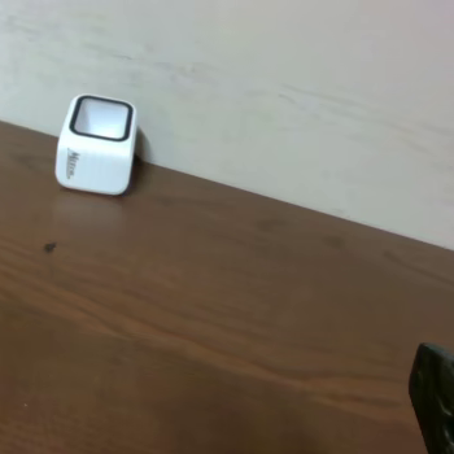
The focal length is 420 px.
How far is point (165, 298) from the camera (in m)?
0.377
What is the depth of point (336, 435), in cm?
29.2
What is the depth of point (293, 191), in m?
0.606
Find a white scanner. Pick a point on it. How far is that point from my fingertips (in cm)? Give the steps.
Where the fingertips would meet: at (189, 386), depth: about 9.5 cm
White scanner: at (97, 147), depth: about 49.0 cm
Ahead = object depth - fingertip depth = 49.0 - 9.5 = 39.5 cm
Right of the fingertips: about -10.7 cm
Down from the fingertips: about -13.3 cm
Distance = sqrt(ahead^2 + right^2 + down^2) = sqrt(39.5^2 + (-10.7)^2 + (-13.3)^2) = 43.0 cm
